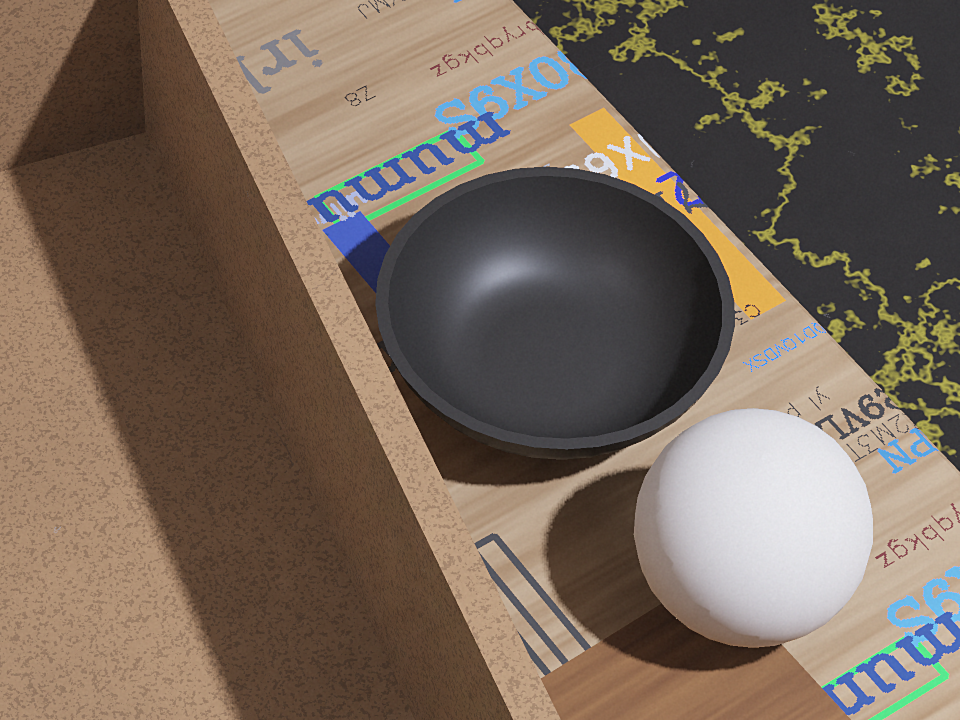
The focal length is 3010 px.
Q1. Say which is more distant from the camera: the spot at pixel <951, 295> or the ball at <753, 527>.
A: the ball at <753, 527> B: the spot at pixel <951, 295>
A1. B

Q2. Going by depth from the camera, is the spot at pixel <105, 416> the nearer one relative to the spot at pixel <645, 22>?
A: No B: Yes
A2. B

Q3. Find the depth of the bowl at <555, 311>.
A: 118.5 cm B: 73.3 cm C: 191.7 cm
A3. B

Q4. the depth at the spot at pixel <217, 150>?
A: 598.7 cm B: 68.8 cm C: 291.1 cm D: 141.5 cm
A4. B

Q5. How far is the spot at pixel <513, 603> from me, looking through this camera?
A: 48.9 cm B: 135.2 cm C: 68.6 cm D: 96.3 cm
A5. C

Q6. How far away from the viewer does the spot at pixel <70, 61> sit?
A: 73.3 cm B: 36.9 cm
A6. A

Q7. Say the depth of the spot at pixel <507, 537>.
A: 69.7 cm B: 42.6 cm
A7. A

